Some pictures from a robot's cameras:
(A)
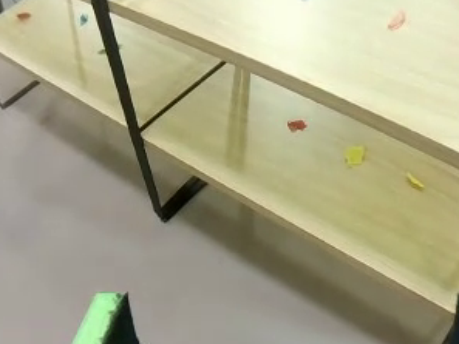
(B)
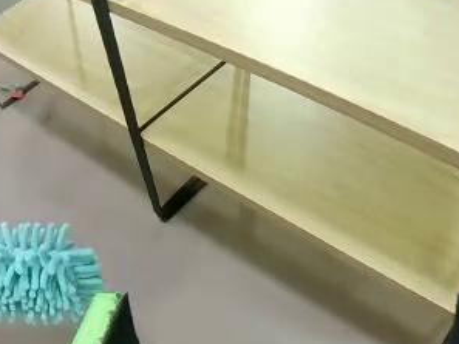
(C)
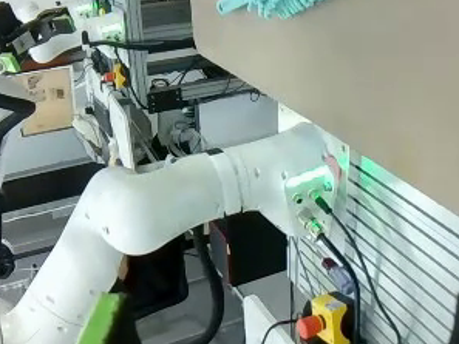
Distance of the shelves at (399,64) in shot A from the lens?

about 40.3 centimeters

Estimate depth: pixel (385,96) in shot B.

about 38.1 centimeters

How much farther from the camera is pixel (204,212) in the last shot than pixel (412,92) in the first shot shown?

48.1 centimeters

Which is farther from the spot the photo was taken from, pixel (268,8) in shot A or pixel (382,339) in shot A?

pixel (382,339) in shot A

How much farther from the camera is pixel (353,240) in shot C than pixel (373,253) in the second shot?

37.4 centimeters

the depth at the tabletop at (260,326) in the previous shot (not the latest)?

about 63.8 centimeters

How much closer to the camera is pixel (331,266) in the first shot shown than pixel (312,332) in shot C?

27.8 centimeters

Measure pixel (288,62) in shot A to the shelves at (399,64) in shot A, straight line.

about 8.5 centimeters

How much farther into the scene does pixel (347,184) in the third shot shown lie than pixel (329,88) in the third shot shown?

about 27.5 centimeters

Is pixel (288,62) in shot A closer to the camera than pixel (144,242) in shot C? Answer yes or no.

yes

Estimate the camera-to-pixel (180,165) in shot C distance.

about 87.4 centimeters

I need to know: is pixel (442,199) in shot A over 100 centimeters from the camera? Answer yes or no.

no

